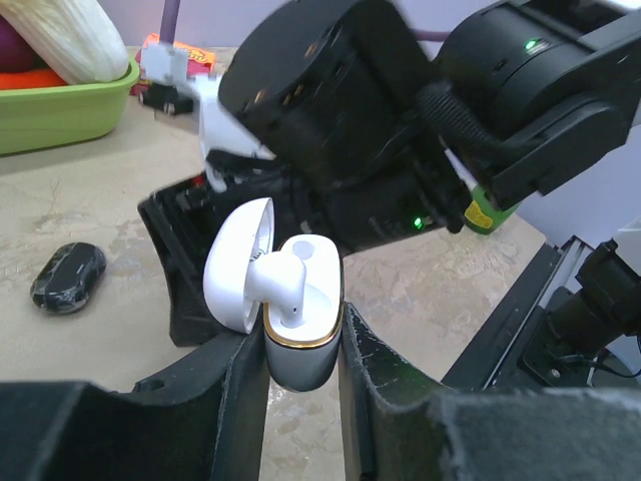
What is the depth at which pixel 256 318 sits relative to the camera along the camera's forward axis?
11.3 centimetres

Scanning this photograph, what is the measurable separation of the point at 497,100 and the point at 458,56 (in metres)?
0.04

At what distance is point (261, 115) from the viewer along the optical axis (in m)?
0.13

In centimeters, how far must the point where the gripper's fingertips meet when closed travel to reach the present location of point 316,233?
5.8

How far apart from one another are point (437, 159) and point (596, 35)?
0.239ft

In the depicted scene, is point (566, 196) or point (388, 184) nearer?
point (388, 184)

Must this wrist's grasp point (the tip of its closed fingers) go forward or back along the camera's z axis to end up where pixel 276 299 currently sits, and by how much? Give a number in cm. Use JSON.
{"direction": "back", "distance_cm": 4.6}

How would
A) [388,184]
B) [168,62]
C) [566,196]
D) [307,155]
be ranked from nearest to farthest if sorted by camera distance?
1. [307,155]
2. [388,184]
3. [168,62]
4. [566,196]

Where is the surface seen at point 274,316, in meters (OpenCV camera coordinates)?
(-0.014, 0.020, 0.107)

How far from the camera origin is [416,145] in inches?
6.49

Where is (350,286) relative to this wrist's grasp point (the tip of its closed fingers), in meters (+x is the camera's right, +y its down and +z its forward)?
(0.034, 0.022, 0.283)

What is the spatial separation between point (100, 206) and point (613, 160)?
0.73 meters

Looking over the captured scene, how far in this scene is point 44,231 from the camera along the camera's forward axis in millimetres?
346

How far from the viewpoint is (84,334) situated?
11.64 inches

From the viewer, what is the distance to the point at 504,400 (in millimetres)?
32

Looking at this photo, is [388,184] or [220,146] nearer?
[388,184]

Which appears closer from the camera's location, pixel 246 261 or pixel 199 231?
pixel 246 261

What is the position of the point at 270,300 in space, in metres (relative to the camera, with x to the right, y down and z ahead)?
(-0.015, 0.015, 0.103)

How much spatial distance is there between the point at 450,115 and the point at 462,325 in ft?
1.15

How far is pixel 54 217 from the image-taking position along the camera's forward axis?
0.36m

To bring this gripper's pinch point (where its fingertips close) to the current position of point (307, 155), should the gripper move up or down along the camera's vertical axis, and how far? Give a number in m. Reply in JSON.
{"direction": "up", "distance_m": 0.057}

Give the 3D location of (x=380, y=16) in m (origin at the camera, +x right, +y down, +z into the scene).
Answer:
(0.017, -0.073, 0.124)

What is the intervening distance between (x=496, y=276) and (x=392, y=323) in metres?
0.21

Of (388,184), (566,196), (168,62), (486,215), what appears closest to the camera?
(388,184)

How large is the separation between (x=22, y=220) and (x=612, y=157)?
2.602 feet

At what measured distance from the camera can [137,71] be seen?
0.44m

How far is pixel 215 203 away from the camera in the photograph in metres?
0.21
